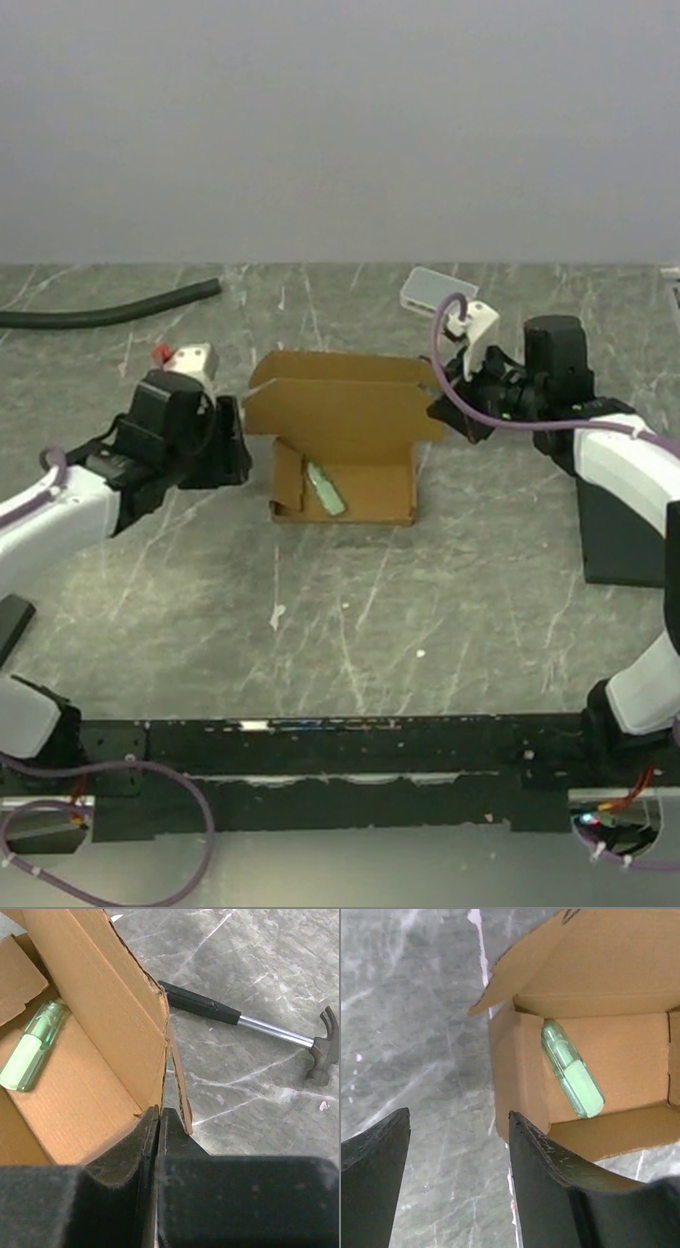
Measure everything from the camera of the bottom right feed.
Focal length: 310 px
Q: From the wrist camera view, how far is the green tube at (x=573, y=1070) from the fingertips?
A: 13 cm
